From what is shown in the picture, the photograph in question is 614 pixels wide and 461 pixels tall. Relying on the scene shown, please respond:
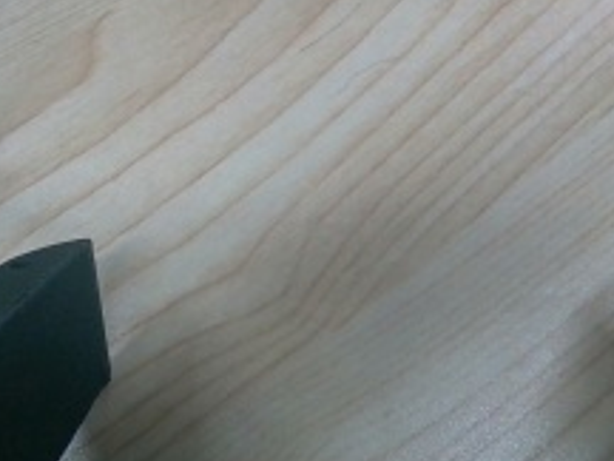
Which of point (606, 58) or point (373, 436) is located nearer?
point (373, 436)

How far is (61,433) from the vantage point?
0.079 m

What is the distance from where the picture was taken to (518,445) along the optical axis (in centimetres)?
9.6

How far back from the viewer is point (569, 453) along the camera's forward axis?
0.313 feet

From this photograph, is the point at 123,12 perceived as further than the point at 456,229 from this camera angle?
Yes

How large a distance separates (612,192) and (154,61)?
97 mm

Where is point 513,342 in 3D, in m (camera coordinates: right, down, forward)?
(0.035, 0.019, 0.104)

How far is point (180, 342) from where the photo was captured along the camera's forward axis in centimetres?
10.7

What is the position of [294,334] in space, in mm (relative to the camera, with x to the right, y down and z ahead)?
(-2, 18, 106)

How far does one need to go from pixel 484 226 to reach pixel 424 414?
0.121 feet

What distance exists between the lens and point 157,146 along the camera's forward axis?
4.91 inches

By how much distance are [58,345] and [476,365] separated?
6.5cm

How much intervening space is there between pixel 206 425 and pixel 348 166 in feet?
0.180

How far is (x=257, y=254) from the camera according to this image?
113 mm

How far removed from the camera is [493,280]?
0.109 meters

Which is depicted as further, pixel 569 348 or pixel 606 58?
pixel 606 58

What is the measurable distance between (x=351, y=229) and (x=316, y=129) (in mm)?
23

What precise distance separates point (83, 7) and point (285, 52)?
4.8 cm

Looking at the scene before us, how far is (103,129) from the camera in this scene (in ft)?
0.414

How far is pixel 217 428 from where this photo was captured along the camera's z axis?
0.100m

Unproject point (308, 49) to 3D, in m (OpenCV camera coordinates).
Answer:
(0.000, -0.039, 0.135)
